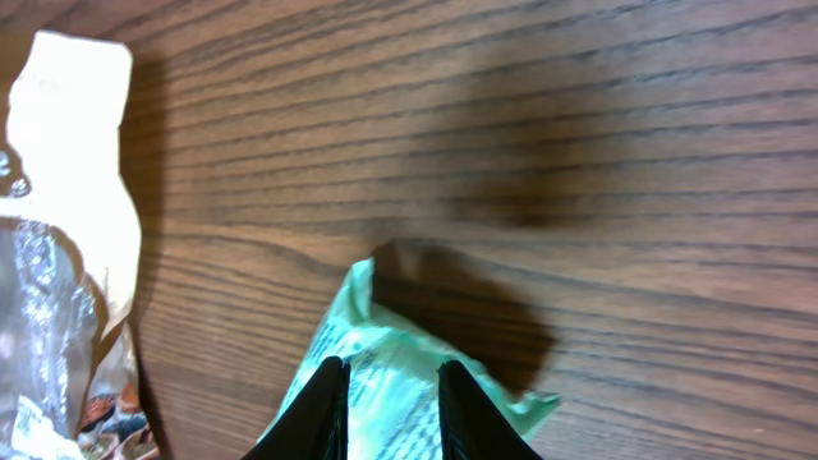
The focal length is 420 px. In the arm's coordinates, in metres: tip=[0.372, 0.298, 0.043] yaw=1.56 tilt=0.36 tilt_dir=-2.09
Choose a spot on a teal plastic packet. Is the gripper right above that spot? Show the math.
Teal plastic packet: pixel (390, 350)
Going straight down, the gripper lands at: (450, 297)
Gap right in the image ≈ -0.012 m
Gap up in the image ≈ -0.007 m
Image right, in the arm's axes = (cos(yaw), sin(yaw)) = (cos(1.56), sin(1.56)) = (0.011, 1.000)
Image up, in the arm's axes = (-sin(yaw), cos(yaw)) = (-1.000, 0.011)
Move = gap right × image right + gap up × image up = -0.012 × (0.011, 1.000) + (-0.007) × (-1.000, 0.011) = (0.007, -0.012) m
Goal = tip + move = (0.372, 0.298) + (0.007, -0.012) = (0.379, 0.286) m
Length of the move = √(0.007² + (-0.012)²) = 0.014 m
Lined up (within 0.02 m)? 0.014 < 0.02, so yes
